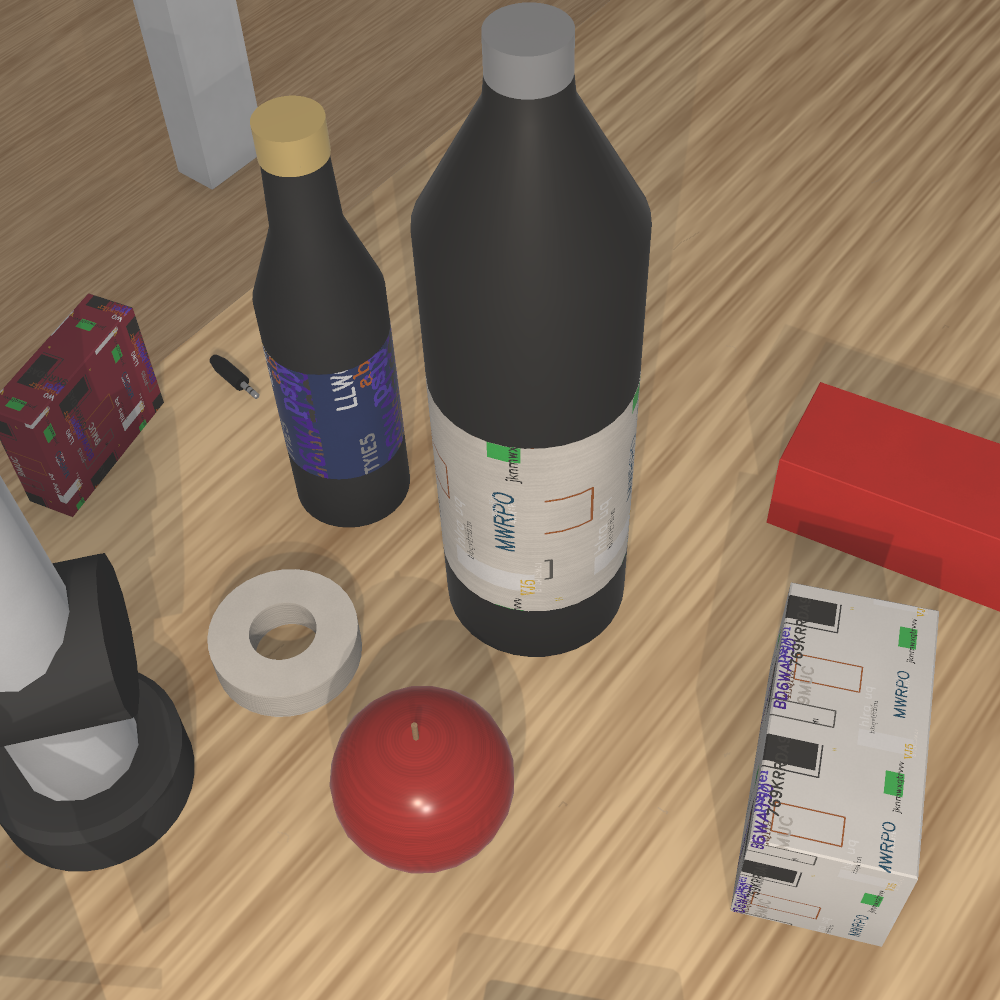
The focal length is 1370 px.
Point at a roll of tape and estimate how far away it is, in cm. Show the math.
Position in the image: (300, 672)
Edge pixels: (214, 666), (357, 619)
Size in the image = sqrt((357 - 214)^2 + (666 - 619)^2) = 151 px
True size: about 7.0 cm
Depth = focal length * true size / size in the image = 1370 * 7.0 / 151 = 63.5 cm
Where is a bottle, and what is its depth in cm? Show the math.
Position in the image: (532, 345)
Edge pixels: (420, 321), (642, 337)
Size in the image = sqrt((642 - 420)^2 + (337 - 321)^2) = 223 px
True size: about 8.5 cm
Depth = focal length * true size / size in the image = 1370 * 8.5 / 223 = 52.2 cm
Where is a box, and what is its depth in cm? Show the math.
Position in the image: (840, 766)
Edge pixels: (818, 931), (872, 598)
Size in the image = sqrt((872 - 818)^2 + (931 - 598)^2) = 337 px
True size: about 14.0 cm
Depth = focal length * true size / size in the image = 1370 * 14.0 / 337 = 56.9 cm
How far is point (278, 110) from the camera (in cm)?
54.5
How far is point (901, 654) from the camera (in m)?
0.567
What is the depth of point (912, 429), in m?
0.668
